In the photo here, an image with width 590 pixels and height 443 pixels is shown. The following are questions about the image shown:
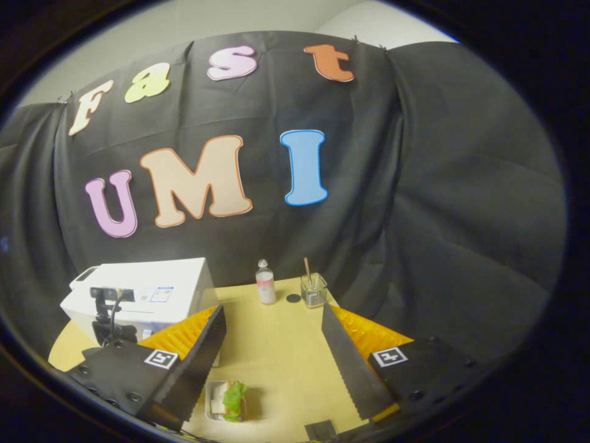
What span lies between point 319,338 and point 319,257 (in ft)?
1.255

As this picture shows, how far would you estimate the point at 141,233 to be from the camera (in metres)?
0.590

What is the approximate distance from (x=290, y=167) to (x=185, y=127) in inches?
15.73

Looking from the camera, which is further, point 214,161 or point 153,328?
point 214,161

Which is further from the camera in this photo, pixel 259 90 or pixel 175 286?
pixel 259 90

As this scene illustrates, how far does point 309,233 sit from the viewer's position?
75.4 centimetres

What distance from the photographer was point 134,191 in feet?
1.752

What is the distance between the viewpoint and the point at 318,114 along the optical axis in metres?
0.604

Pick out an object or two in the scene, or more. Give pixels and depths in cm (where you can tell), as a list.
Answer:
- small bottle (265, 282): 61.7 cm
- sandwich (228, 400)
- microwave (150, 292): 33.7 cm
- dark round lid (294, 297): 68.9 cm
- wooden table (279, 344): 46.0 cm

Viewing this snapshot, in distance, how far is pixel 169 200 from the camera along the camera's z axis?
0.576 m

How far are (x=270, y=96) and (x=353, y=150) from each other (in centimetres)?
37.1

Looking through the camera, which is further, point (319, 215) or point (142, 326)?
point (319, 215)

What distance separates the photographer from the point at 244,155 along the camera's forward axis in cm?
59.3

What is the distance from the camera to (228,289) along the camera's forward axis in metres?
0.731

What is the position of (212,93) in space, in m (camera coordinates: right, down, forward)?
(-0.264, -0.507, 0.500)

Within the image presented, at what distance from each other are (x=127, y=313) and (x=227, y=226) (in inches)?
18.49

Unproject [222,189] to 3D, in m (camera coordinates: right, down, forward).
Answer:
(-0.238, -0.121, 0.613)

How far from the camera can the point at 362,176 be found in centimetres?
71.3
